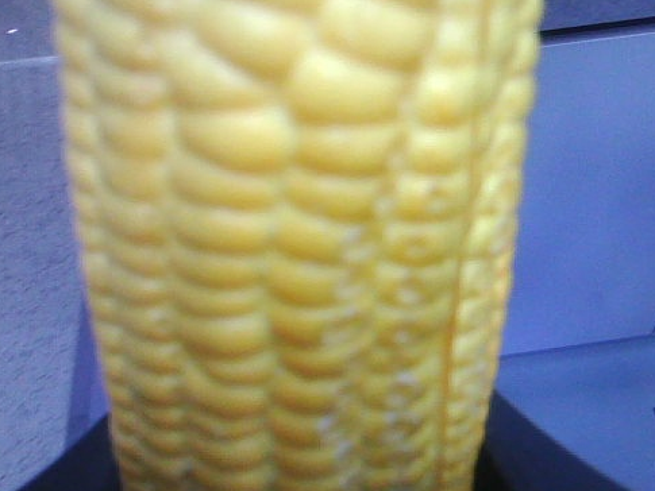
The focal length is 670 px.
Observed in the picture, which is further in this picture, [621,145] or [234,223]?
[621,145]

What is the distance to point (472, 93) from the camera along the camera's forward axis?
0.205ft

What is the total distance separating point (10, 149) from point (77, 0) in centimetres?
54.6

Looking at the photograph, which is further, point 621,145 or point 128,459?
point 621,145

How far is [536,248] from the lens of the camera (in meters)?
0.912

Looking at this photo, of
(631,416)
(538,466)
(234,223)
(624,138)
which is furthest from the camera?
(631,416)

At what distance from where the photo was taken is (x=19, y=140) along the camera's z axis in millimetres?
554

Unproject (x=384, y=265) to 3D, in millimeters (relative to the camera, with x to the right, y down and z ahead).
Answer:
(6, 2, 66)

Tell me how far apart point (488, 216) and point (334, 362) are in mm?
23

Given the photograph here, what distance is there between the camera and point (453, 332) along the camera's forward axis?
0.074 meters

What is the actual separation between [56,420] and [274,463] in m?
0.380

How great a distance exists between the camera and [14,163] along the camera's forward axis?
0.530 meters

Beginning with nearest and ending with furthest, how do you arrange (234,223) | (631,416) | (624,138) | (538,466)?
(234,223)
(538,466)
(624,138)
(631,416)

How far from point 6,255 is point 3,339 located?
7.1 cm

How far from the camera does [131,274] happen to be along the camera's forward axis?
6.8cm

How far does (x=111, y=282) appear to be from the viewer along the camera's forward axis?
0.229ft

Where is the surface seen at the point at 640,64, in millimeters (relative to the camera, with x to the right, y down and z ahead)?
(344, -200, 749)

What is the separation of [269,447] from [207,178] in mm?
31

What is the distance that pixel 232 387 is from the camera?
0.069 meters

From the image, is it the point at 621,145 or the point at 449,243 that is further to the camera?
the point at 621,145

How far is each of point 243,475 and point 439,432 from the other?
23 millimetres

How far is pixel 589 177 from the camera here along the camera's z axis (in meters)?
0.853

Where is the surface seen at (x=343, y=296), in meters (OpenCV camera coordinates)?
(0.002, 0.005, 0.065)
